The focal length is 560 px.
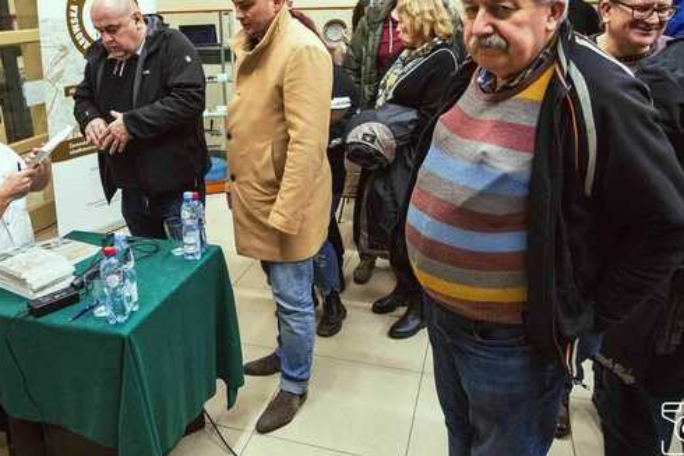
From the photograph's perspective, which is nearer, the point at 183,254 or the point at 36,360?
the point at 36,360

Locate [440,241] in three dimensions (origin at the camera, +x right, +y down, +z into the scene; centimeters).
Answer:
(20, 3, 120)

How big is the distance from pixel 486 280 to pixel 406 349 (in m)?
1.59

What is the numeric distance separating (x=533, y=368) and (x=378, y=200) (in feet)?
4.65

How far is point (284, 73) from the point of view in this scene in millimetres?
1749

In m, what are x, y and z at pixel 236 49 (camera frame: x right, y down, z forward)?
(-0.36, -0.62, 1.91)

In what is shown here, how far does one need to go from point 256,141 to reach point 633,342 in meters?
1.22

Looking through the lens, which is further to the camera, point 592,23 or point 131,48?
point 592,23

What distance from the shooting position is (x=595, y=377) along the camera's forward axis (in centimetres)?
169

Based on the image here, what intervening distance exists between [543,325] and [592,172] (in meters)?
0.30

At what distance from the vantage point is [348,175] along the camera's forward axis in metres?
3.63

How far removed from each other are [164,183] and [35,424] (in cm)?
97

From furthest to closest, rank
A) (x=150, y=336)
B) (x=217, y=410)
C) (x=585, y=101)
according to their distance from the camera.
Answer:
(x=217, y=410), (x=150, y=336), (x=585, y=101)

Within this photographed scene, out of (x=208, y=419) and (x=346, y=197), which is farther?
(x=346, y=197)

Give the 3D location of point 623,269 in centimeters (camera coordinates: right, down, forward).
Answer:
(54, 8, 113)

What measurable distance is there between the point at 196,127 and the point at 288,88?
0.71 m

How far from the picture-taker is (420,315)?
284 cm

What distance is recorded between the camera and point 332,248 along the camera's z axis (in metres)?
2.73

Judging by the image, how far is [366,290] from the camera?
3.20 metres

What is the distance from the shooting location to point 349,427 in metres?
2.18

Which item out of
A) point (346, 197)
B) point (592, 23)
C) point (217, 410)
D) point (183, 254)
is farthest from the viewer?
point (346, 197)

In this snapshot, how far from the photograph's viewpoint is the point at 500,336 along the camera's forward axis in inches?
47.6

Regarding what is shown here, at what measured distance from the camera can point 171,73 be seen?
219 cm
